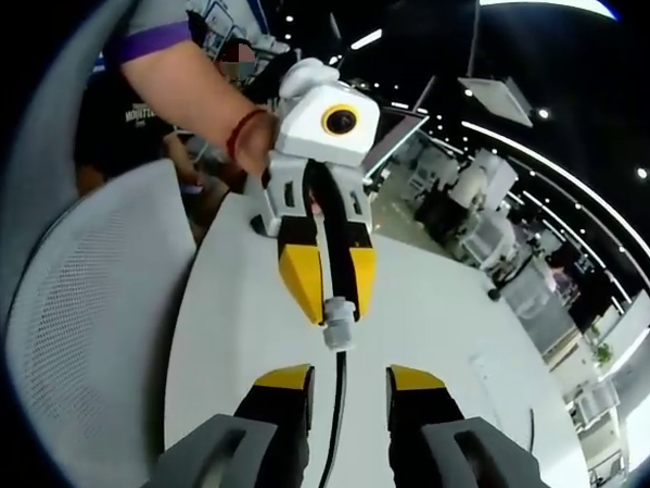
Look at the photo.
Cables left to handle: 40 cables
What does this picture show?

A person's hand holds a white gripper with yellow and black fingers that grips a grey fitting on a black cable above a white table, with another gripper's fingers in the foreground and a large workspace behind.

how far away is the gland at 338,317 from the surface at 479,307
(in centimeters) Roughly is fine. Just the number.

74

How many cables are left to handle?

There are 40 cables left to handle.

Is the gland at 338,317 nearer than 8 centimeters to the camera or not? (Y/N)

N.

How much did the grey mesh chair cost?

The photo can't show what the chair cost, so I can't tell.

